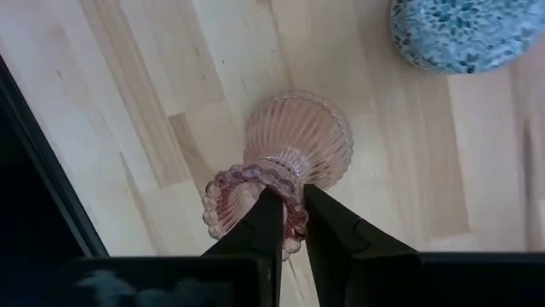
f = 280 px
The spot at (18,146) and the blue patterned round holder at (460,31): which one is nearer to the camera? The blue patterned round holder at (460,31) is the nearer one.
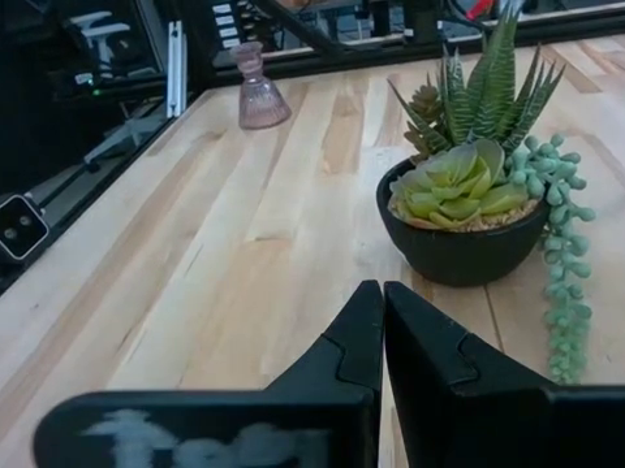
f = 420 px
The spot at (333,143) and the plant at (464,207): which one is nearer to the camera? The plant at (464,207) is the nearer one.
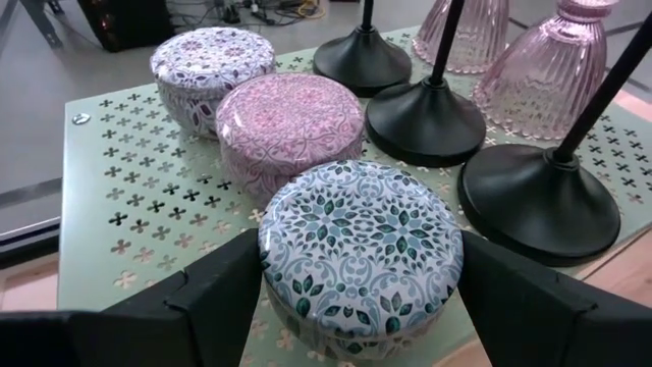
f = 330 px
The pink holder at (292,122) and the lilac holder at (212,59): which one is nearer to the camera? The pink holder is the nearer one.
